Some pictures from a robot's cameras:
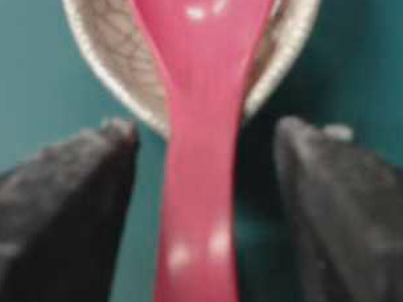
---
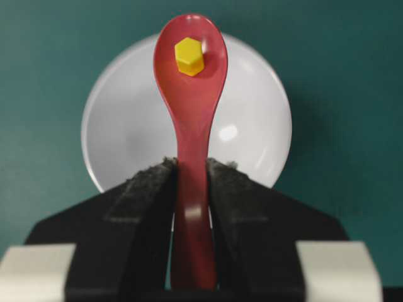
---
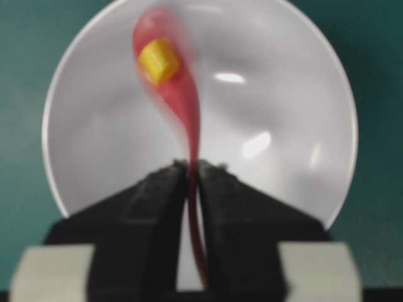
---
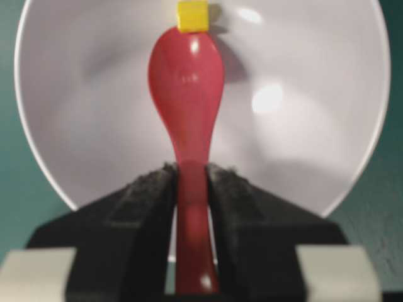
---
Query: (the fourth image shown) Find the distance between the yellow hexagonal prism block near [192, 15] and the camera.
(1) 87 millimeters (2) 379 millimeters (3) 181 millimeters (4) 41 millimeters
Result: (3)
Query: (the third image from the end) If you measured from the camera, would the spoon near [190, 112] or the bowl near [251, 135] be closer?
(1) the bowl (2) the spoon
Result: (2)
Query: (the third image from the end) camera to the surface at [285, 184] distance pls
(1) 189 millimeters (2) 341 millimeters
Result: (2)
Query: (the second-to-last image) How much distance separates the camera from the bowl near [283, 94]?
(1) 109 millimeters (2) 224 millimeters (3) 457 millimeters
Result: (2)
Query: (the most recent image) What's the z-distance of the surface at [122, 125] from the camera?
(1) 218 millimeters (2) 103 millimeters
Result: (1)
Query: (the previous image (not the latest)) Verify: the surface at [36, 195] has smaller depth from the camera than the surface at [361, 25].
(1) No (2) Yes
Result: (1)
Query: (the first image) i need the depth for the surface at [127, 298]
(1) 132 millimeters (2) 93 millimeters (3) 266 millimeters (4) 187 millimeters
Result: (4)
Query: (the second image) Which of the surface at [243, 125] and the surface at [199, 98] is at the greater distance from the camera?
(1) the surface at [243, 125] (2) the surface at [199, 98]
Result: (1)
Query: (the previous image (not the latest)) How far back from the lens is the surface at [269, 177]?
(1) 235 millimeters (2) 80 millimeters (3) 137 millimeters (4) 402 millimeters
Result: (1)
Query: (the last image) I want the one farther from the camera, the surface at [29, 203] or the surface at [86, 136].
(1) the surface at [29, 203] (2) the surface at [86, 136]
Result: (1)
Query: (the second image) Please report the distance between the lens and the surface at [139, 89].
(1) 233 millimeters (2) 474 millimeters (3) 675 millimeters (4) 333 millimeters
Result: (4)
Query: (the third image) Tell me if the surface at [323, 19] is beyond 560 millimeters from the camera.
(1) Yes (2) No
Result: (2)
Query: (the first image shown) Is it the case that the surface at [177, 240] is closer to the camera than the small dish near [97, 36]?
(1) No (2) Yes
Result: (2)
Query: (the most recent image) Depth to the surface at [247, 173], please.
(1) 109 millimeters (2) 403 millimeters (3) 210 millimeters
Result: (3)
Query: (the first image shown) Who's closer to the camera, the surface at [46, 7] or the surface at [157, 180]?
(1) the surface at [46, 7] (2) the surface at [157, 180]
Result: (2)
